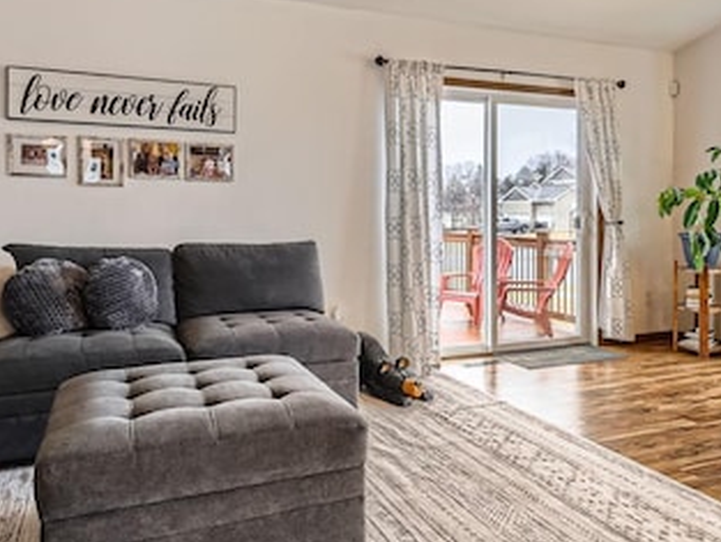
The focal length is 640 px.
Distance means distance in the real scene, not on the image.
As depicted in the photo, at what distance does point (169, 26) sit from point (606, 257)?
342 centimetres

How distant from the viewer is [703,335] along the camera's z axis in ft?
14.6

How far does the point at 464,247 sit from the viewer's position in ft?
14.9

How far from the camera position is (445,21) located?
4.25m

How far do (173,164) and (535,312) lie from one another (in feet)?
9.14

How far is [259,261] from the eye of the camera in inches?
139

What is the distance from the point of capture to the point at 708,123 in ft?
15.7

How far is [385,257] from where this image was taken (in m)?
4.21

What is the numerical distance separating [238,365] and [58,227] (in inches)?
71.7

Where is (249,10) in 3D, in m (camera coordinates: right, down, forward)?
(-0.66, -1.57, 3.81)

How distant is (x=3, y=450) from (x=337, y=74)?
2.72 meters

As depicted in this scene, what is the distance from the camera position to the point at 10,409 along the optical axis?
2542 millimetres

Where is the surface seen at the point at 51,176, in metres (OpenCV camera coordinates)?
(-1.66, -0.52, 3.50)

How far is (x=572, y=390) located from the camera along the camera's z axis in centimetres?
368

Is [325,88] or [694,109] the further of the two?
[694,109]

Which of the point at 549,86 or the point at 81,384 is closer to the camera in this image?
the point at 81,384

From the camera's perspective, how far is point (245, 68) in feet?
12.6

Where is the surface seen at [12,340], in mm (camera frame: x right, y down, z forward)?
(-1444, 279, 2756)

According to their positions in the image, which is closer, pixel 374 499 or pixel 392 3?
pixel 374 499

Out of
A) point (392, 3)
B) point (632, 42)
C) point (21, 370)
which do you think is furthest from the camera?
point (632, 42)

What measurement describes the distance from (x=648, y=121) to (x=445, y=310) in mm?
2247

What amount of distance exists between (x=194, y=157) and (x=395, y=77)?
4.48 ft

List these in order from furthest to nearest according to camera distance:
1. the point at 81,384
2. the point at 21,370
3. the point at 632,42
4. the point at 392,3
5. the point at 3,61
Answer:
the point at 632,42 > the point at 392,3 > the point at 3,61 > the point at 21,370 > the point at 81,384
